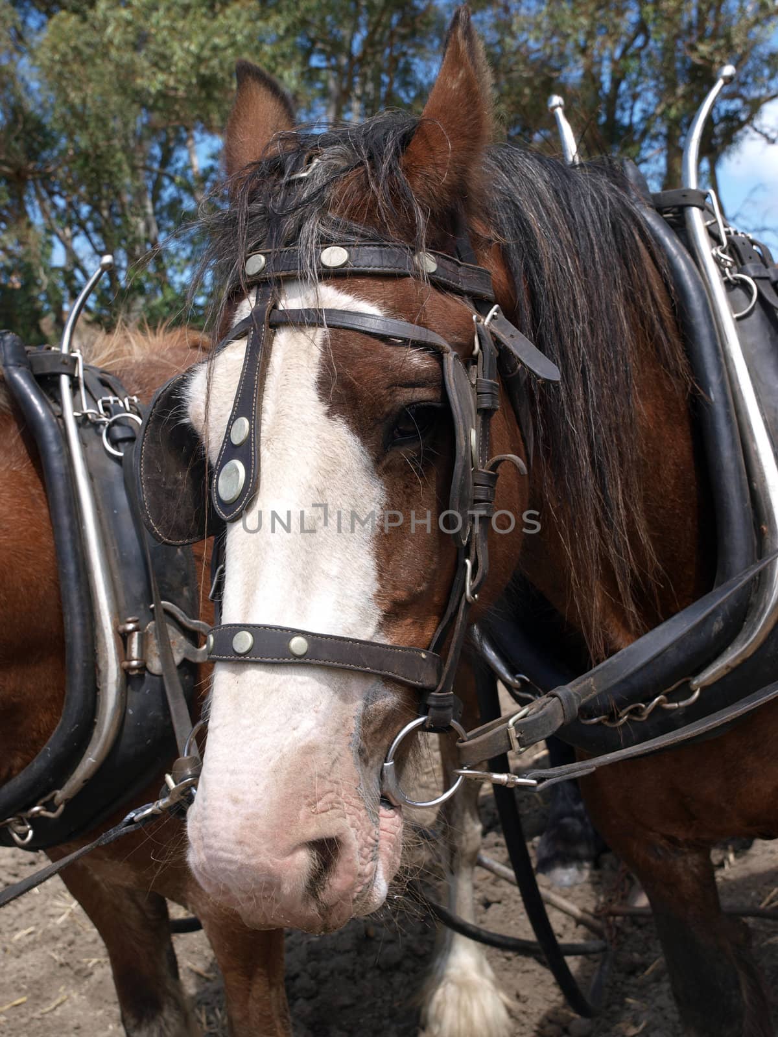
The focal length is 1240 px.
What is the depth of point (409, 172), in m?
1.165
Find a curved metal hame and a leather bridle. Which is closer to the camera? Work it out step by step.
Curved metal hame: at (98, 579), depth ≈ 134.7 cm
Leather bridle: at (246, 454), depth ≈ 105.9 cm
Comparison: 105.9 < 134.7
Answer: leather bridle
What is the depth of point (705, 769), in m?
1.335
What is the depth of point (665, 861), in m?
1.418
